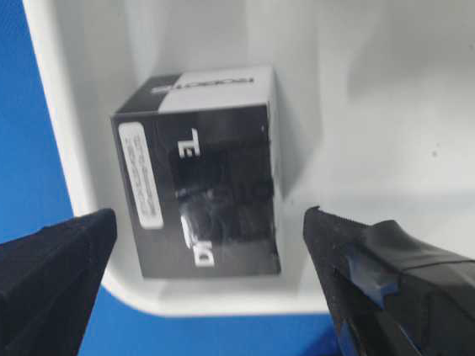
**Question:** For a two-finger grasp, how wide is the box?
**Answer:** roughly 4.6cm

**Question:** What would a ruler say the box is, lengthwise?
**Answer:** Best guess, 7.3cm.

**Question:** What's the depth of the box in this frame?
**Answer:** Around 16.3cm.

